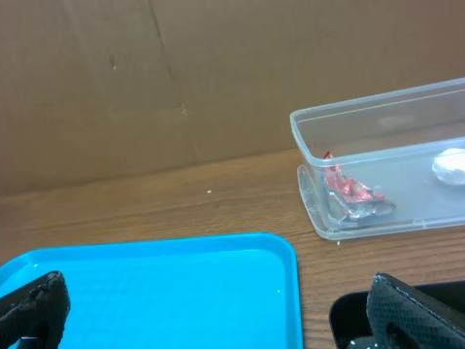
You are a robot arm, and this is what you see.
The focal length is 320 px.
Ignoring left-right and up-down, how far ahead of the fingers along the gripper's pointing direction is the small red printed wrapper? It's 24.1 cm.
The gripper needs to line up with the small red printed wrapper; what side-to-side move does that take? Roughly 16.0 cm to the right for the small red printed wrapper.
